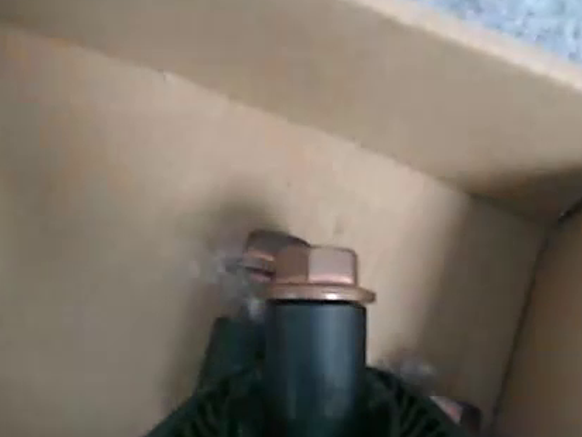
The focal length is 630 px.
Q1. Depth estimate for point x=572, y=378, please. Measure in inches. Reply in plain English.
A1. Relative to the camera, point x=572, y=378 sits at a depth of 4.4 in.

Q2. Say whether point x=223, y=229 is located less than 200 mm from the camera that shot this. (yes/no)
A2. Yes

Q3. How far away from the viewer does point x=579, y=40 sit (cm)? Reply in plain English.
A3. The z-distance from the camera to point x=579, y=40 is 16.2 cm.

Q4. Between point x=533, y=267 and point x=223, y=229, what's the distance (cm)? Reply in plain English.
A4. Taking depth into account, point x=533, y=267 and point x=223, y=229 are 7.2 cm apart.

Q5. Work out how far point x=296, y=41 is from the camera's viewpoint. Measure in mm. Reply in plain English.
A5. From the lens, point x=296, y=41 is about 123 mm away.

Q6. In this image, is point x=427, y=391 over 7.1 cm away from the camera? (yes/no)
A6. Yes

